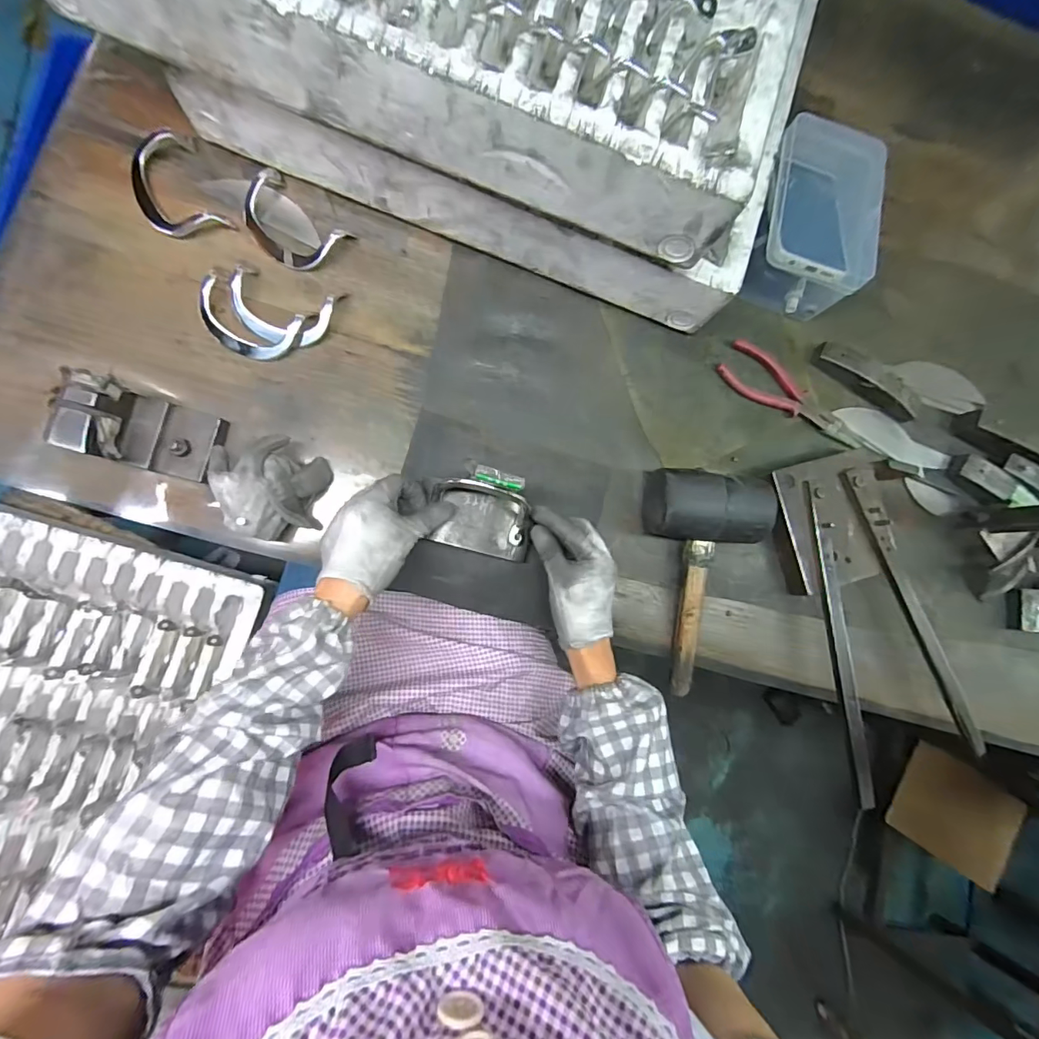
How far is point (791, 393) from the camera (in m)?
0.537
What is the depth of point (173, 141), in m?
0.448
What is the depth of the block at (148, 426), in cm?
40.4
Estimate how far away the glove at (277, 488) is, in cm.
42.7
